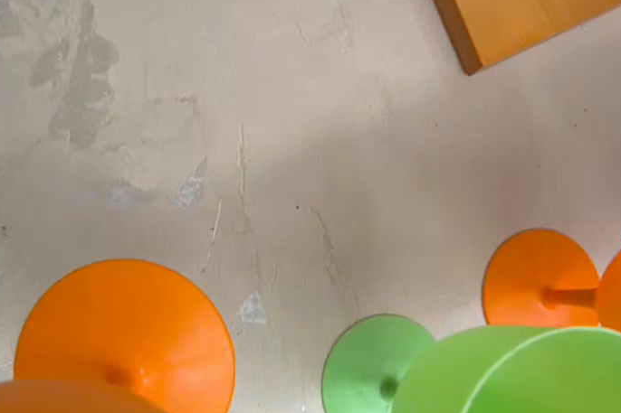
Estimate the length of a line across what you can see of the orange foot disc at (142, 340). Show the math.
Physical size ~ 7.0 cm
Endpoints: (36, 303), (234, 373)
Apparent size = sqrt((234 - 36)**2 + (373 - 303)**2) = 210 px
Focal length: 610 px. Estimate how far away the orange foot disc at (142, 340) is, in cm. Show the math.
Distance = focal length * physical size / apparent size = 610 * 7.0 / 210 = 20.3 cm
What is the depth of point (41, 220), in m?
0.321
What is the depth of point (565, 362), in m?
0.210
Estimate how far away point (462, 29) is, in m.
0.342
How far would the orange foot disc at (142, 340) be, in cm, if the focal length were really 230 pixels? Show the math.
Distance = focal length * physical size / apparent size = 230 * 7.0 / 210 = 7.7 cm
